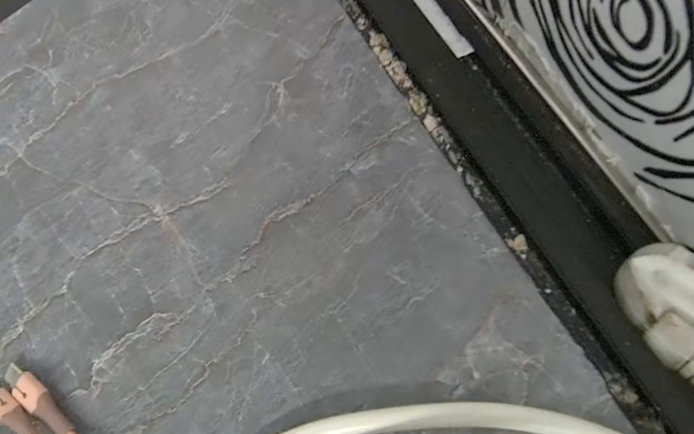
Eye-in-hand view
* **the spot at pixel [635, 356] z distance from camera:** 8 inches.
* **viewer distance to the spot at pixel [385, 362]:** 7 inches.
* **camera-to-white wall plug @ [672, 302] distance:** 8 inches.
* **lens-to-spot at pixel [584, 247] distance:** 9 inches.
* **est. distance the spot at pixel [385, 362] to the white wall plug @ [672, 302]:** 4 inches.
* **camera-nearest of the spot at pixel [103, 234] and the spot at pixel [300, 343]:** The spot at pixel [300, 343].
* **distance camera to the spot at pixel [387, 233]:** 8 inches.
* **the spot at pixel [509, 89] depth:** 11 inches.
